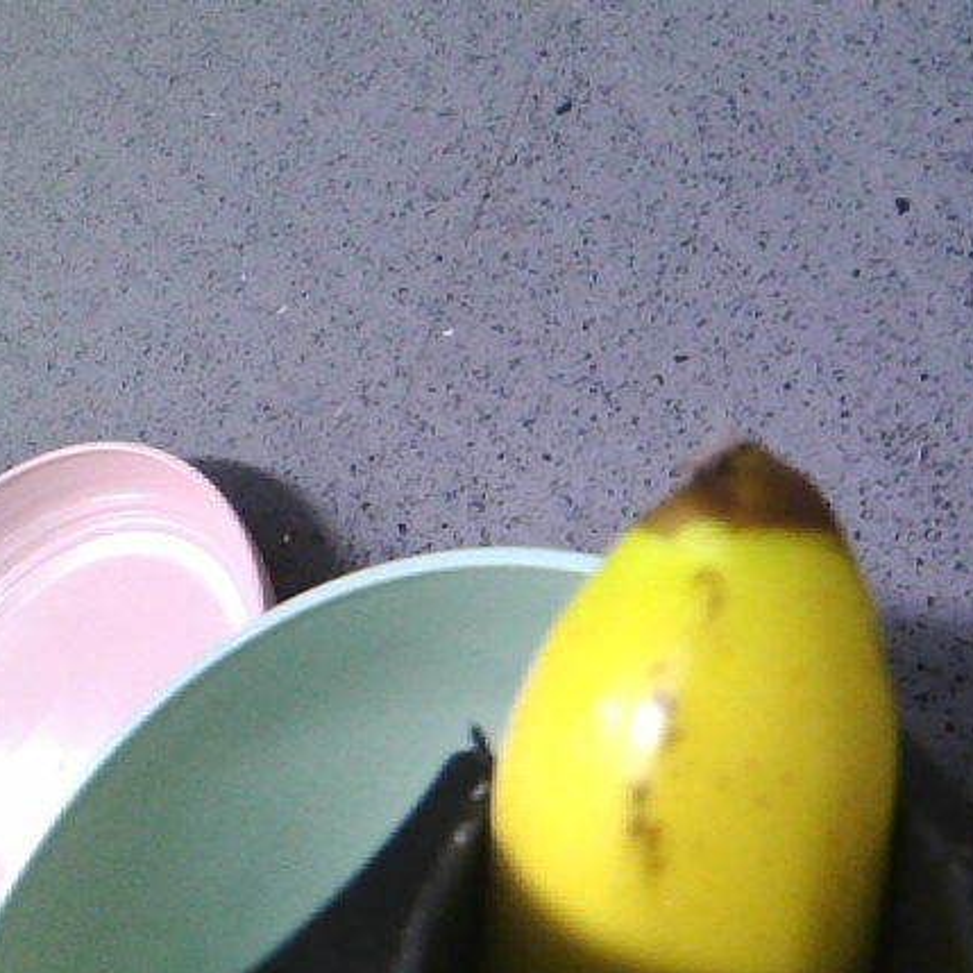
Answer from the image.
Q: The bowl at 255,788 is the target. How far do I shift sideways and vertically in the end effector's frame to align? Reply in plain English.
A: To line the gripper up with the bowl at 255,788 in its own frame, it should move 7.6 cm to the left and 5.5 cm down.
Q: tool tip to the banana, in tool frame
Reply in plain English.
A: To bring the fingertips to the banana, the gripper must move 0.2 cm to the right, 2.5 cm up and 2.9 cm back.
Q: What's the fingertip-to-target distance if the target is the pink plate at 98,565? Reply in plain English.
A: From the end effector fingertips to the pink plate it is 30.3 cm.
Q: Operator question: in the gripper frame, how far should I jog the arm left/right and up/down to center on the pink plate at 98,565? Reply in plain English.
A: To center the pink plate at 98,565 on the tool axis, the gripper moves 17.5 cm to the left and 7.0 cm down.
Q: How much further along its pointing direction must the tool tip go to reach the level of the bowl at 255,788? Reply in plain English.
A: Moving straight along its axis, the tool tip reaches the level of the bowl at 255,788 after 8.9 cm.
